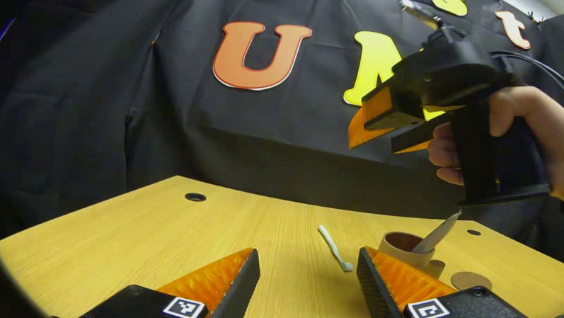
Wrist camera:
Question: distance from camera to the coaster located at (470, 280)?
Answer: 0.226m.

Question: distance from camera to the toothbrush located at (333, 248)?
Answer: 0.359m.

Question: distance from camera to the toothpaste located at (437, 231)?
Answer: 0.199m.

